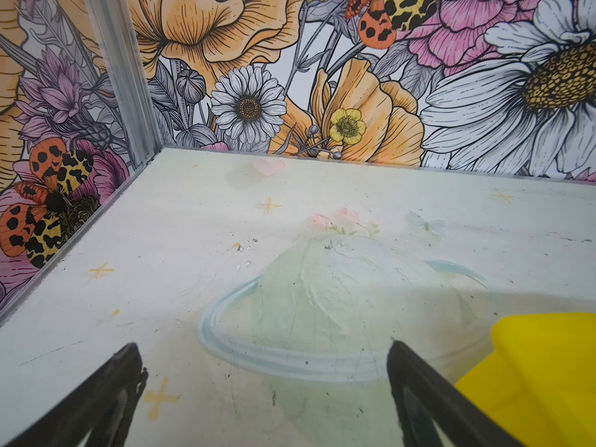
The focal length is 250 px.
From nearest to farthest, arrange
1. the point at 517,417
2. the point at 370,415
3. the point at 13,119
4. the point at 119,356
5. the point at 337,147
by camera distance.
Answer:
1. the point at 119,356
2. the point at 517,417
3. the point at 370,415
4. the point at 13,119
5. the point at 337,147

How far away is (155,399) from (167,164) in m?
0.32

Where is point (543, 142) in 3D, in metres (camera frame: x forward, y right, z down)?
(0.445, 0.381, -0.120)

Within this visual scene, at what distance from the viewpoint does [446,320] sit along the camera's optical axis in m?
0.24

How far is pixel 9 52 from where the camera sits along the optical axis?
8.43 inches

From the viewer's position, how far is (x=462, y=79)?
0.39 metres

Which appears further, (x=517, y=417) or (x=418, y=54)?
(x=418, y=54)

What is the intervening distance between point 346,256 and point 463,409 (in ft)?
0.70

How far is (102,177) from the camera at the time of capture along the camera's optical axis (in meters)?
0.36

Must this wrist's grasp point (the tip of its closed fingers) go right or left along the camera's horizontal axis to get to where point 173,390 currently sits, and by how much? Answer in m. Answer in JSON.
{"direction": "left", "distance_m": 0.077}

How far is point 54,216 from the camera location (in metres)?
0.29

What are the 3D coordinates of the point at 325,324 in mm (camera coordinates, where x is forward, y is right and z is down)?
(224, 22, 81)

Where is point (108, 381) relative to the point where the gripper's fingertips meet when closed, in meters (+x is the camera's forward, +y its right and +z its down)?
(-0.025, -0.044, -0.003)

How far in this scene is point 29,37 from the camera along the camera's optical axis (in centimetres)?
23.1

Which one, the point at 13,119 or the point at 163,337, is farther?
the point at 13,119

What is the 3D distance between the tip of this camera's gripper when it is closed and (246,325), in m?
0.13

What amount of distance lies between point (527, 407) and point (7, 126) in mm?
453

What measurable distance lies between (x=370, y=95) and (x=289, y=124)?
0.447 ft

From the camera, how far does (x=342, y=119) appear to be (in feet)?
1.42

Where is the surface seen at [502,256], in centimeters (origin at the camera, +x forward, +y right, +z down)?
(30.8, 22.1, 3.3)

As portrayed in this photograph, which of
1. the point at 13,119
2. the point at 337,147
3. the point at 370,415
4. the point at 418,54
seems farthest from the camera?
the point at 337,147

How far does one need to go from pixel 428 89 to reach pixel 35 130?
20.70 inches

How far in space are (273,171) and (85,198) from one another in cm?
28.5

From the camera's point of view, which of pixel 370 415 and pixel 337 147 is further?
pixel 337 147

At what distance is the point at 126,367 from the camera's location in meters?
0.08

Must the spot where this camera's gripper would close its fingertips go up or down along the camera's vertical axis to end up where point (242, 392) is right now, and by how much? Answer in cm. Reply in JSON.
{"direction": "down", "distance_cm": 6.4}

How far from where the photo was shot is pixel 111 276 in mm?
229
